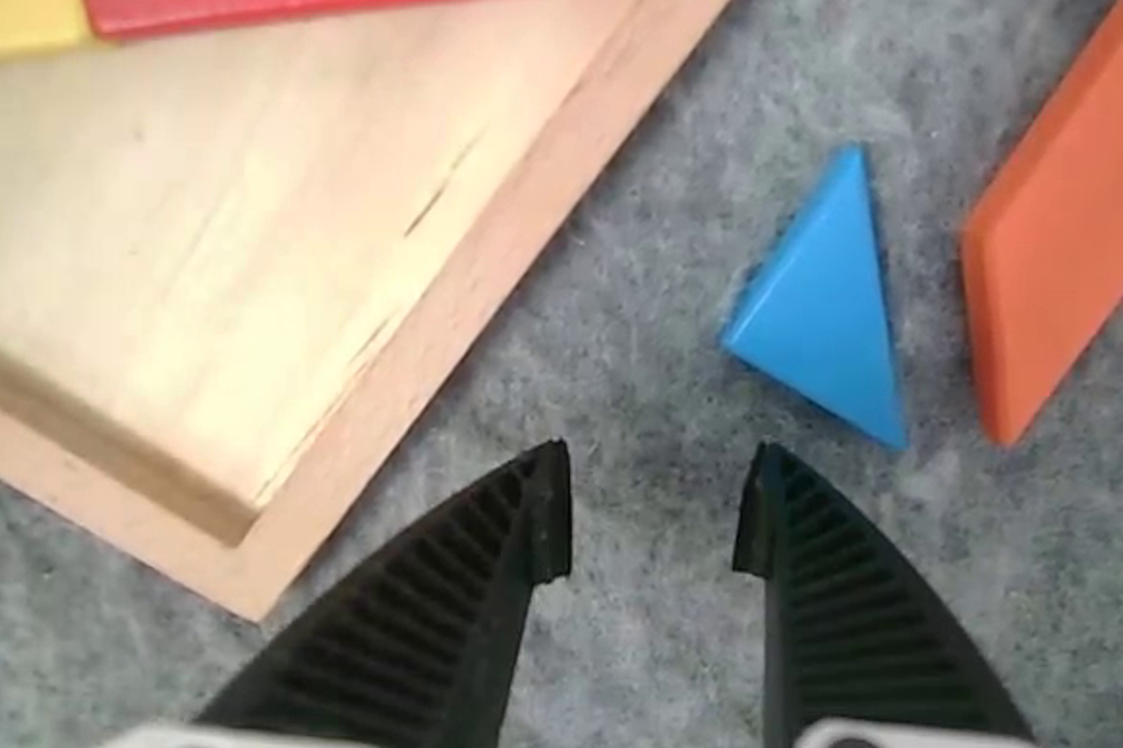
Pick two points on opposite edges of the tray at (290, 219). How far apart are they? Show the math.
True span ≈ 5.9 cm
Opposite edges: (143, 41), (497, 306)
Apparent span = sqrt((497 - 143)^2 + (306 - 41)^2) = 442 px
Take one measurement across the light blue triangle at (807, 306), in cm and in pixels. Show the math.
True span ≈ 2.3 cm
Opposite edges: (730, 317), (883, 296)
Apparent span = sqrt((883 - 730)^2 + (317 - 296)^2) = 154 px
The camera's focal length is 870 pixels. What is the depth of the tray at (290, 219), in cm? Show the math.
Distance from the camera = focal length * true span / apparent span = 870 * 5.9 / 442 = 11.6 cm
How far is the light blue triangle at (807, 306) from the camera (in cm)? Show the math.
Distance from the camera = focal length * true span / apparent span = 870 * 2.3 / 154 = 13.0 cm
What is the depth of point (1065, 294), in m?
0.129
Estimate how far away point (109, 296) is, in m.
0.128
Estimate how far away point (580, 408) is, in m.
0.139
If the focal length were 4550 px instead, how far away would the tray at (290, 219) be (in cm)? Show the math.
Distance from the camera = focal length * true span / apparent span = 4550 * 5.9 / 442 = 60.7 cm
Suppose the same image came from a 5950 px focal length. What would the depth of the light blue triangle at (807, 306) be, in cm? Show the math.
Distance from the camera = focal length * true span / apparent span = 5950 * 2.3 / 154 = 88.9 cm
